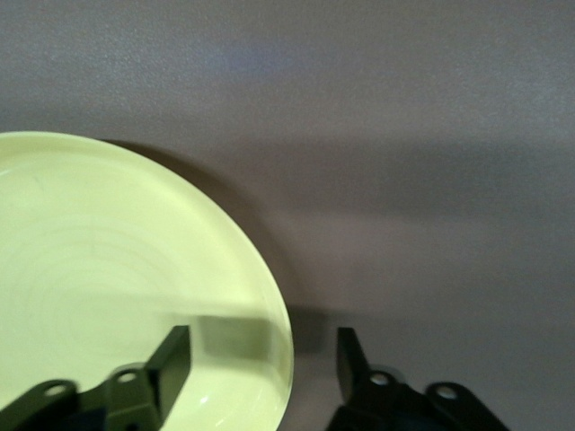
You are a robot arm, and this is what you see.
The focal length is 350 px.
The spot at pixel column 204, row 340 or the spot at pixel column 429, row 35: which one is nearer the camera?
The spot at pixel column 429, row 35
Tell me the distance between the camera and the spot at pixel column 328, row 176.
14.4cm
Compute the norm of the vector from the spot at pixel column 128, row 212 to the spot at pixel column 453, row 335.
15.4cm
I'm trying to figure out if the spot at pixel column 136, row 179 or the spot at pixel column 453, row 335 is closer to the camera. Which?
The spot at pixel column 136, row 179
